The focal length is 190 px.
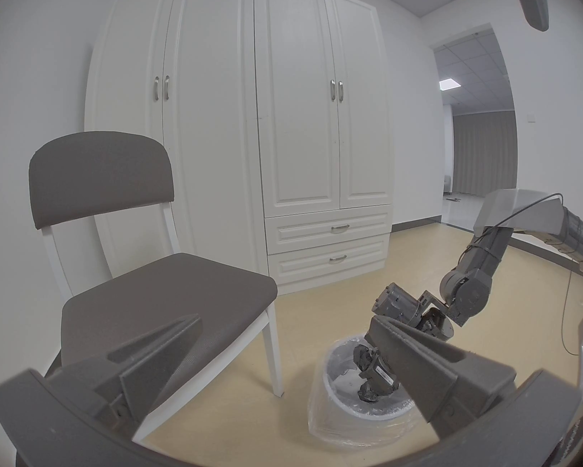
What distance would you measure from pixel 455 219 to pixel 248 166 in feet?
9.880

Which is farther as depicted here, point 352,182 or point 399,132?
point 399,132

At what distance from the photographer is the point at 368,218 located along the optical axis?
3.371 ft

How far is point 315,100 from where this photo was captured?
751mm

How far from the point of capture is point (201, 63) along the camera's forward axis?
548mm

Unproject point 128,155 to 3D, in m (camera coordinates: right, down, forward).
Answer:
(-0.418, -0.198, 0.355)

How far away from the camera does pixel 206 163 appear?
2.271 ft

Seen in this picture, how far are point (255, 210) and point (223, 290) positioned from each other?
532 mm

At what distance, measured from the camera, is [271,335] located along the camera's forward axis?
0.385m

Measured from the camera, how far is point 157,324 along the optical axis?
9.18 inches

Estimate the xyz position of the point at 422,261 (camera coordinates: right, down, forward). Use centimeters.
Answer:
(99.1, 21.7, 124.0)

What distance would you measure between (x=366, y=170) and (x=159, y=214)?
3.408ft

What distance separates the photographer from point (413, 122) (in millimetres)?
1595

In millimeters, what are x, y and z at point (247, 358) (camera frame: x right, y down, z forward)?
(-163, 476, 619)

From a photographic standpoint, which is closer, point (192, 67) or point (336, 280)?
point (192, 67)

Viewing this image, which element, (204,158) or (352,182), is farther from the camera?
(352,182)

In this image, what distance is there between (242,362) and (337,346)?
1.329 ft

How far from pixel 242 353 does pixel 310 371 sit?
0.266 meters

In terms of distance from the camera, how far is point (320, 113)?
0.778 metres

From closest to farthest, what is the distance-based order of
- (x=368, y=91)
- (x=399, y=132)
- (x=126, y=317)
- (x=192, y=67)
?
1. (x=126, y=317)
2. (x=192, y=67)
3. (x=368, y=91)
4. (x=399, y=132)

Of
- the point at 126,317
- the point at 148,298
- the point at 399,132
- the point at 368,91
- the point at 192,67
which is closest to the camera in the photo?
the point at 126,317

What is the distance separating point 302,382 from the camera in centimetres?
52.3

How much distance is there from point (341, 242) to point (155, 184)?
89.5cm
